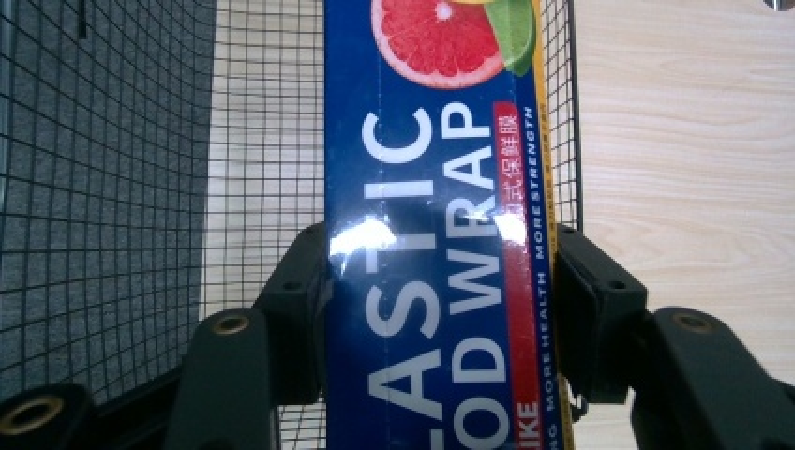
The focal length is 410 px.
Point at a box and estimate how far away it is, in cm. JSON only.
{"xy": [439, 218], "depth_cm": 7.1}
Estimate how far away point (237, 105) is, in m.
0.337
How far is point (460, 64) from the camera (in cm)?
7.4
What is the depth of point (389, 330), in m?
0.069
